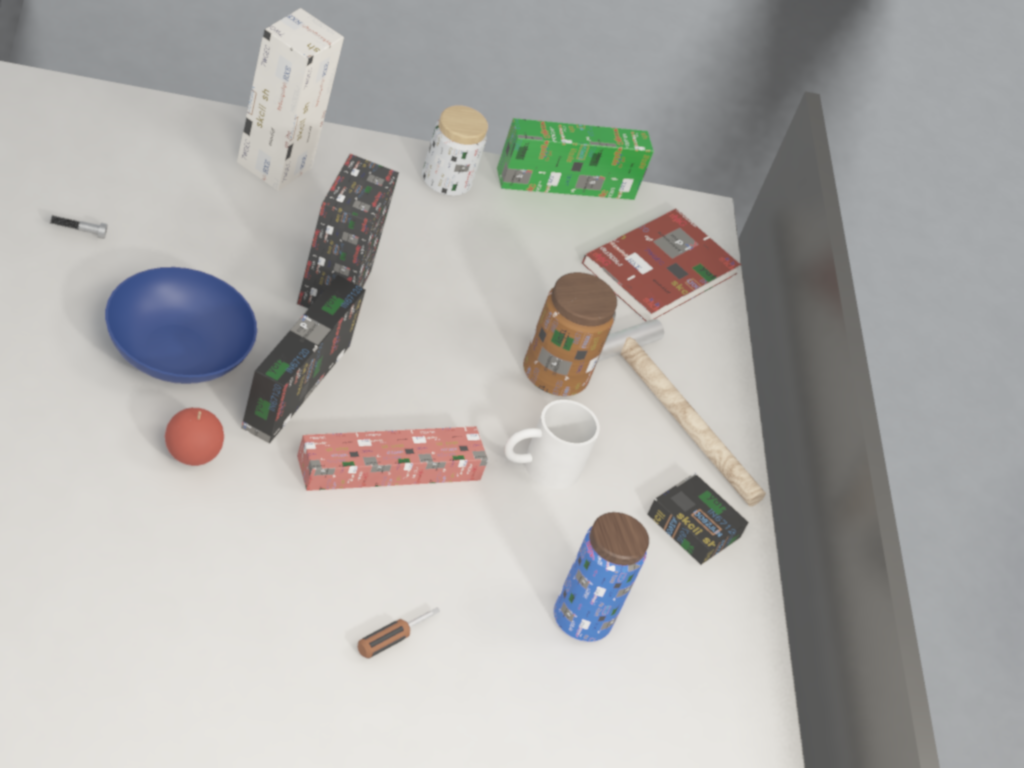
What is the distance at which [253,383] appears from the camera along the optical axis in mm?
2217

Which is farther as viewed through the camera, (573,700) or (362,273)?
(362,273)

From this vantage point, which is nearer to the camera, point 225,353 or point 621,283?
point 225,353

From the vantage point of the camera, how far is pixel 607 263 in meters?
2.581

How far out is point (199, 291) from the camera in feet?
7.739

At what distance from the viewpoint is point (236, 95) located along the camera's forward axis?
4.094 metres

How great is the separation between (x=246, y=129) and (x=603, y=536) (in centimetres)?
75.3

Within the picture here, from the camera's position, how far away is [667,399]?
96.13 inches

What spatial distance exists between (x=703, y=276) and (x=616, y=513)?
57.1cm

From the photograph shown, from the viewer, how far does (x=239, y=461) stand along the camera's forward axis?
224.0 cm

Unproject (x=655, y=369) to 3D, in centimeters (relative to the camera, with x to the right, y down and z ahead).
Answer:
(17.1, -1.7, 246.2)

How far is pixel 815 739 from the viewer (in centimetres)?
223.4

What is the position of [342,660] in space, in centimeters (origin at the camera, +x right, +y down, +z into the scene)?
(-17.2, 28.0, 209.7)

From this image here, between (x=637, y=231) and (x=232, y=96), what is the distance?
65.37 inches

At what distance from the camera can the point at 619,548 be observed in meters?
2.092

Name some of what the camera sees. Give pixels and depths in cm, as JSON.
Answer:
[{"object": "hammer", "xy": [679, 405], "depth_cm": 243.4}]

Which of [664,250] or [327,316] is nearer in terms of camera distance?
[327,316]

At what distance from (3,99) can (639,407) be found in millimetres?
863
